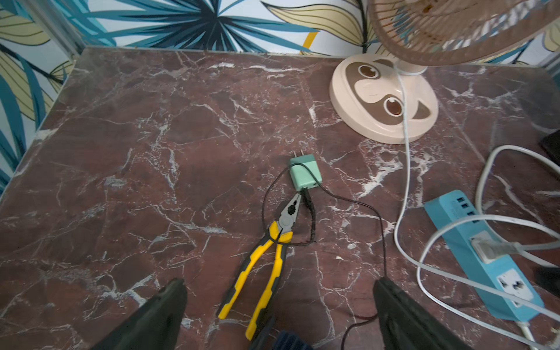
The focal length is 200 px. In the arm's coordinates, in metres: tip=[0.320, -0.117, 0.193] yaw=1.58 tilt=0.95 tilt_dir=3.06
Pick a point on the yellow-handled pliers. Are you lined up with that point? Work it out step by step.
Yellow-handled pliers: pixel (281, 227)
Where the gripper would land if lowered vertically: (262, 283)
Gap right in the picture ~ 0.023 m
Gap up in the picture ~ 0.064 m
Picture right, in the arm's axes = (cos(yaw), sin(yaw)) = (cos(1.58), sin(1.58)) = (-0.009, 1.000)
Picture up, in the arm's axes = (-sin(yaw), cos(yaw)) = (-1.000, -0.009)
Move = gap right * picture right + gap up * picture up = 0.023 * (-0.009, 1.000) + 0.064 * (-1.000, -0.009) = (-0.064, 0.022) m
New position = tip + move = (0.320, -0.117) + (-0.064, 0.022) = (0.256, -0.095) m
Length of the move = sqrt((-0.064)**2 + 0.022**2) = 0.068 m
Lined up (within 0.02 m)? 0.068 >= 0.02, so no
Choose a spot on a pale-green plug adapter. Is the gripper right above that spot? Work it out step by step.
Pale-green plug adapter: pixel (302, 179)
Where the gripper would land if lowered vertically: (262, 283)
Gap right in the picture ~ 0.054 m
Gap up in the picture ~ 0.131 m
Picture right, in the arm's axes = (cos(yaw), sin(yaw)) = (cos(1.58), sin(1.58)) = (-0.009, 1.000)
Picture up, in the arm's axes = (-sin(yaw), cos(yaw)) = (-1.000, -0.009)
Move = gap right * picture right + gap up * picture up = 0.054 * (-0.009, 1.000) + 0.131 * (-1.000, -0.009) = (-0.131, 0.053) m
New position = tip + move = (0.320, -0.117) + (-0.131, 0.053) = (0.189, -0.064) m
Length of the move = sqrt((-0.131)**2 + 0.053**2) = 0.141 m
Lined up (within 0.02 m)? 0.141 >= 0.02, so no
